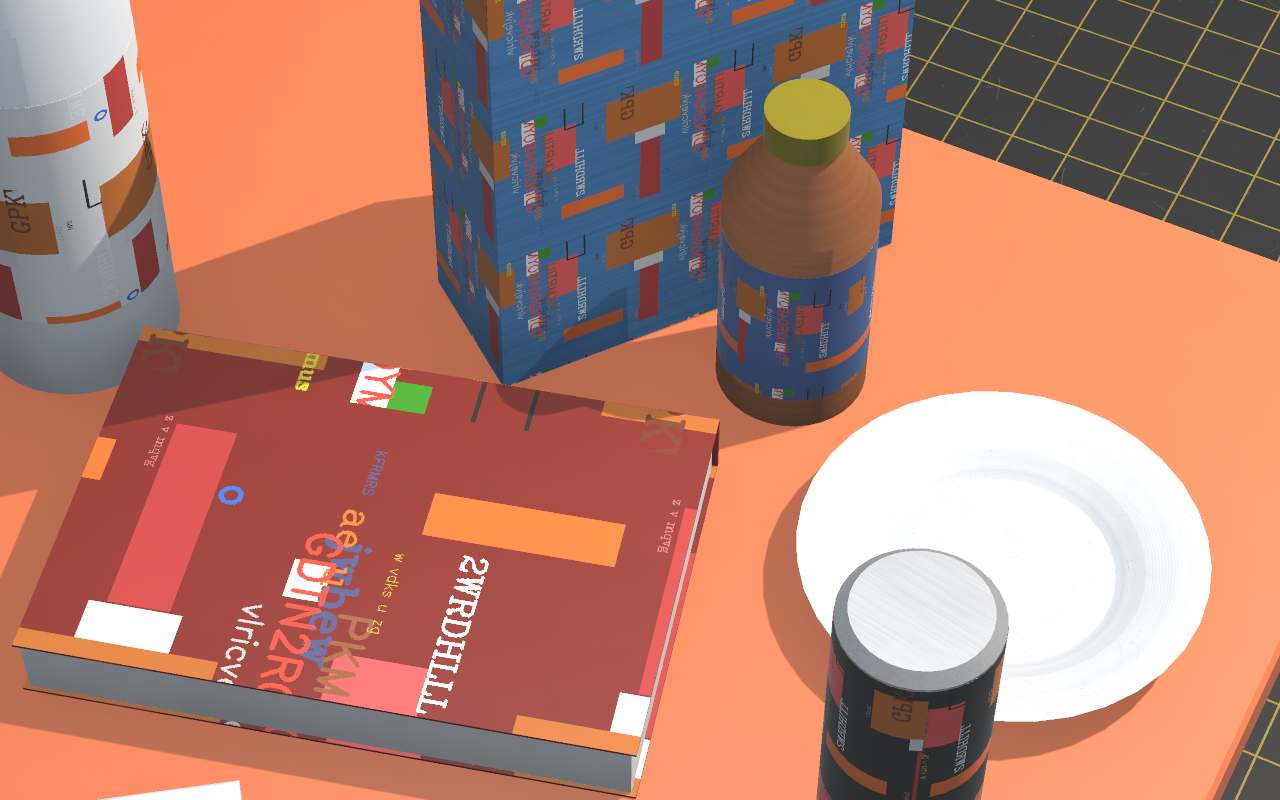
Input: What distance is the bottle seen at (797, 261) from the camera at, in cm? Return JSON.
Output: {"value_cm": 108}
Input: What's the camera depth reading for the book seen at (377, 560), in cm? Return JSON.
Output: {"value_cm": 107}
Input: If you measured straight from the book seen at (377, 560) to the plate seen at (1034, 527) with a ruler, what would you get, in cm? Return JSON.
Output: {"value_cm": 24}
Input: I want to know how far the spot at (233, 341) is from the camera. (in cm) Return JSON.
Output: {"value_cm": 114}
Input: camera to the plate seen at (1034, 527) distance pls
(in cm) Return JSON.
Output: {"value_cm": 111}
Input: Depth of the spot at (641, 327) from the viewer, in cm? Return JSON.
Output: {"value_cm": 117}
